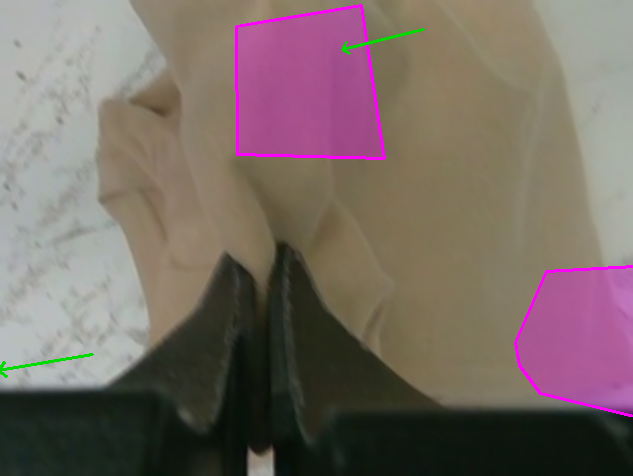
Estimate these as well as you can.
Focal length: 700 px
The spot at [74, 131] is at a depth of 18 in.
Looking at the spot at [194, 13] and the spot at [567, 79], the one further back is the spot at [567, 79].
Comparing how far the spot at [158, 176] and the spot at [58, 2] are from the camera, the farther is the spot at [58, 2].
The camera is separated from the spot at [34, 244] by 19 in.
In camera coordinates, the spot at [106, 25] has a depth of 17 in.
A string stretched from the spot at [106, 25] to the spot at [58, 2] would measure 2 in.
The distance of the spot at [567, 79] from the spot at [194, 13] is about 8 in.
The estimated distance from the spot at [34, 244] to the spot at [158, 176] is 5 in.
